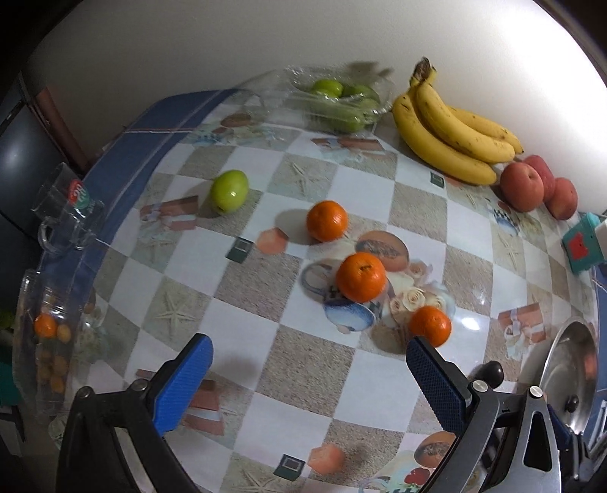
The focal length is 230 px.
From where this photo was taken, how far away is the spot at pixel (442, 173)? A rough figure will do.
0.25 m

What distance is there between the spot at pixel (226, 166) and the spot at pixel (442, 173)? A rough figure will do.
0.27 m

Which is at a greater distance from the camera, the spot at pixel (243, 183) or the spot at pixel (430, 366)?
The spot at pixel (243, 183)

From where this photo was taken, how far away is the spot at pixel (190, 370)? A rough figure will do.
0.08 m

Can you estimate how far the spot at pixel (238, 110) is from the spot at pixel (430, 366)? A rough figure will do.
0.42 m

How much distance separates the camera from the spot at pixel (226, 166)? A rough figure will do.
0.25 m

0.1 m: is the spot at pixel (444, 404) farther than that from the camera?
No

